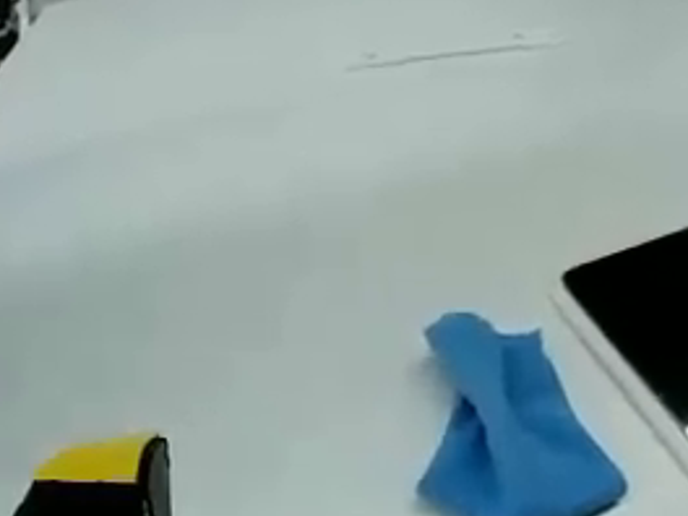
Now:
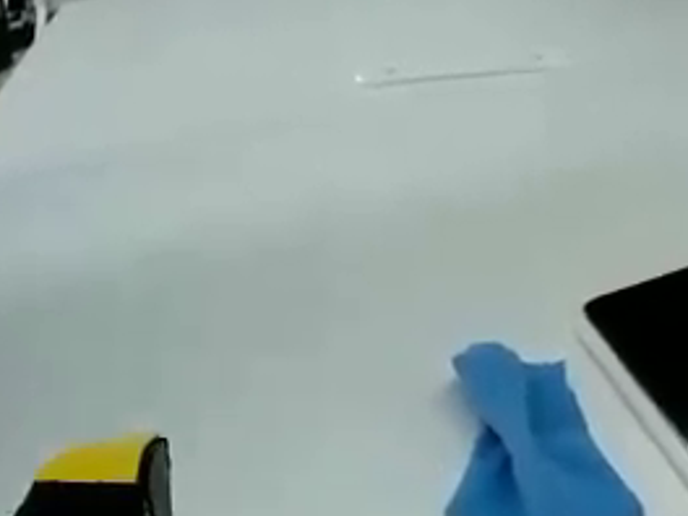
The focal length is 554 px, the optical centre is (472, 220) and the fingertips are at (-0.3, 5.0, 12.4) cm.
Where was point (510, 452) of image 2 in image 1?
[484, 422]
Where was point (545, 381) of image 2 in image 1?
[521, 351]
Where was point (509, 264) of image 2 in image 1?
[485, 237]
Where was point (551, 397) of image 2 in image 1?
[527, 367]
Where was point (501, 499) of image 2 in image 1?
[476, 470]
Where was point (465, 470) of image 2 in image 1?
[440, 443]
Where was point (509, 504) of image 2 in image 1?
[484, 475]
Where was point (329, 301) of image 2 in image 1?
[306, 280]
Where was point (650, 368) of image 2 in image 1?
[631, 337]
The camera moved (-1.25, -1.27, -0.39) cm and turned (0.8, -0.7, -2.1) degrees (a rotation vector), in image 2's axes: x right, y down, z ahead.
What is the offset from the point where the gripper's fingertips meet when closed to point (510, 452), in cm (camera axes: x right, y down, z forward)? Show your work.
Same point in image 1: (484, 422)
Lens distortion: too large to triangulate
Depth ≈ 24.4 cm
Right of the camera ≈ 1.8 cm
Down from the camera ≈ 10.9 cm
From the fingertips = (right, down, depth) - fingertips = (1.8, 10.9, 24.4) - (-0.3, 5.0, 12.4) = (2.1, 5.9, 12.0) cm
Between the fingers? no
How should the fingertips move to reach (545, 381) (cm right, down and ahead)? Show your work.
Same point in image 1: (521, 351)
Lens distortion: too large to triangulate
Depth ≈ 28.1 cm
Right of the camera ≈ 3.9 cm
Down from the camera ≈ 8.5 cm
From the fingertips = (right, down, depth) - fingertips = (3.9, 8.5, 28.1) - (-0.3, 5.0, 12.4) = (4.2, 3.5, 15.7) cm
Between the fingers? no
